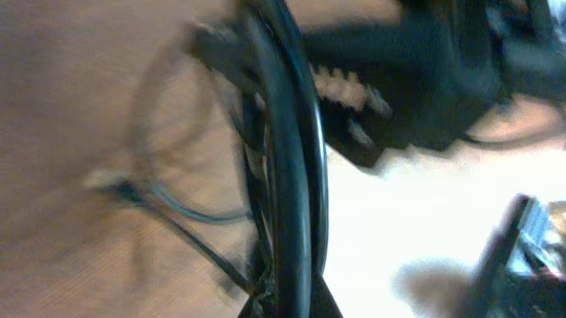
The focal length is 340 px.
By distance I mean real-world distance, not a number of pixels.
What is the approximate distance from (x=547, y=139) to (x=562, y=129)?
3.68 inches

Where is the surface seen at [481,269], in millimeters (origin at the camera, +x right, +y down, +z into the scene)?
(260, 145, 429)

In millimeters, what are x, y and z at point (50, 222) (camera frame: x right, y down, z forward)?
(-146, 40, 219)

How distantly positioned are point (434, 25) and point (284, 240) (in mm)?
77

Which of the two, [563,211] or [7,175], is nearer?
[7,175]

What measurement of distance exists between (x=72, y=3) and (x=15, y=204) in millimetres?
150

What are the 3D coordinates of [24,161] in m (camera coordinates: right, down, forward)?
(-0.163, 0.002, 0.220)

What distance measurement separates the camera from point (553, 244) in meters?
0.490

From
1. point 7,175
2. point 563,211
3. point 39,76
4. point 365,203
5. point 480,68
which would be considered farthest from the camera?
point 563,211

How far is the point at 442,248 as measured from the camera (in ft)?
1.318

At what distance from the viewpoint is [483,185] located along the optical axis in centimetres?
48.2

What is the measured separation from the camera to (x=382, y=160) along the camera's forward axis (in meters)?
0.135

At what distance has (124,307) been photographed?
0.228m

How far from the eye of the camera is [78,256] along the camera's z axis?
0.222 meters

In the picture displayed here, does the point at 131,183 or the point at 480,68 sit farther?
the point at 131,183

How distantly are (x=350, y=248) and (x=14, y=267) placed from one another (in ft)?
0.852

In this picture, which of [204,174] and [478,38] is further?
[204,174]

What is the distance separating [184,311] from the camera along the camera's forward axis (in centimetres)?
24.5

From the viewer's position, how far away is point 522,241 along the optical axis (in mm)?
463

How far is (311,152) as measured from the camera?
72 millimetres

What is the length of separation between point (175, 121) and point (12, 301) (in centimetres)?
15.2

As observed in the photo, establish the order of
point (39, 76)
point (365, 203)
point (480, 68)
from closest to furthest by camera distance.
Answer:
1. point (480, 68)
2. point (39, 76)
3. point (365, 203)

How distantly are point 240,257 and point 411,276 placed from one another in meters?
0.202
